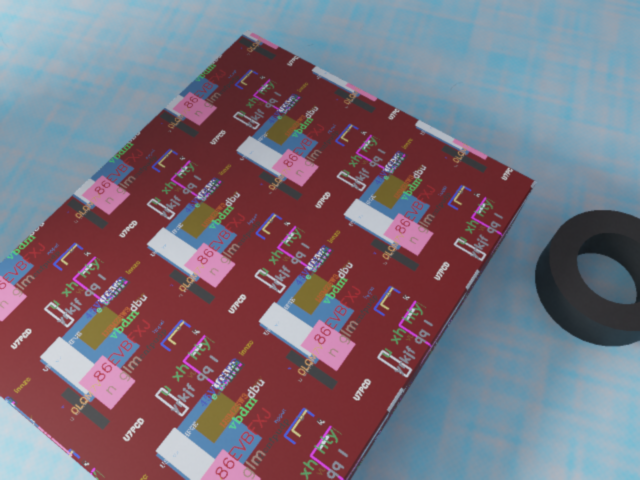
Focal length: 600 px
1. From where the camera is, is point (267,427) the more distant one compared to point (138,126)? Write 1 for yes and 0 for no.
0
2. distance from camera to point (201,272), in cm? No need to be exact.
22 cm
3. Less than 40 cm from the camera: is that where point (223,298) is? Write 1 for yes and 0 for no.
1
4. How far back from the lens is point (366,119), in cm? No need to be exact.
25 cm
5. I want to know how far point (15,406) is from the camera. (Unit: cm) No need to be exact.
19 cm
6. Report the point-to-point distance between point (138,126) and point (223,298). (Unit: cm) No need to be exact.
13 cm
